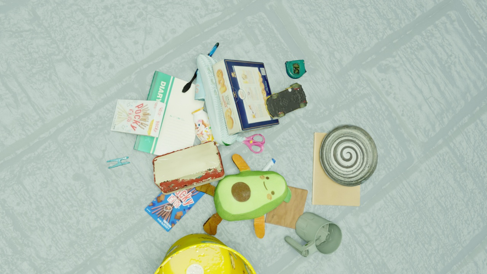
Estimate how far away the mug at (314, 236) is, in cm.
92.1
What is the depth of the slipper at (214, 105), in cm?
89.6
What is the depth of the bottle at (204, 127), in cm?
92.0
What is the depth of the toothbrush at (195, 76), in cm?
94.4
